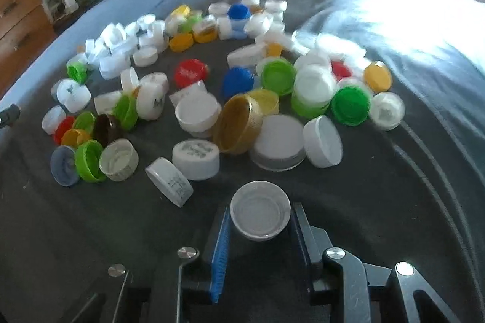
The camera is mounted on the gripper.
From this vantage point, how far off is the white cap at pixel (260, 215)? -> approx. 11.0 cm
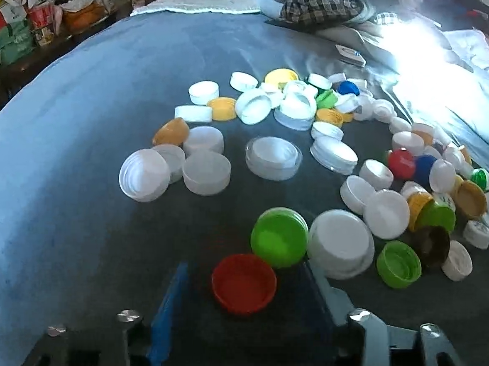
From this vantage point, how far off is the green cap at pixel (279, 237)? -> approx. 12.4 cm
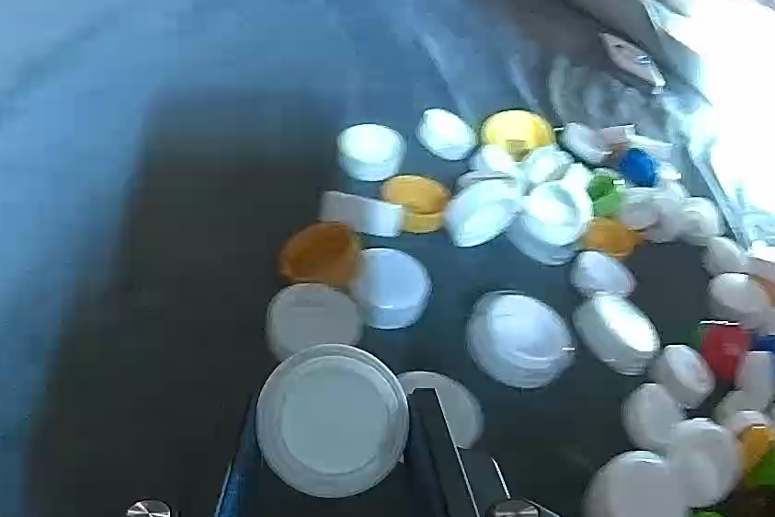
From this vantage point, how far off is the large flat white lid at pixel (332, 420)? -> approx. 11.1 cm
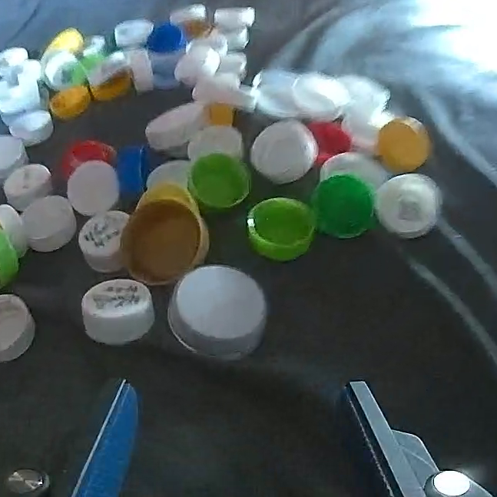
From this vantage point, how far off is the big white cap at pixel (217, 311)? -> approx. 18.8 cm
